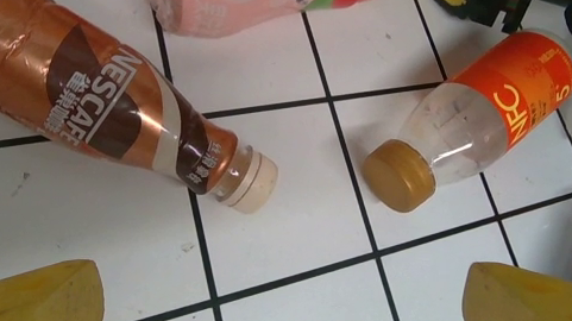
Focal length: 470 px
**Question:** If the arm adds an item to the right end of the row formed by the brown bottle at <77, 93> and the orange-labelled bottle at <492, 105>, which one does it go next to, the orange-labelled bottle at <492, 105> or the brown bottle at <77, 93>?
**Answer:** the orange-labelled bottle

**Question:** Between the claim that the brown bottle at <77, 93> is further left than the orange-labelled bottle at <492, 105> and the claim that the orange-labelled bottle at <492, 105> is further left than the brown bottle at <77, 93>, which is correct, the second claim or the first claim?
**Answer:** the first claim

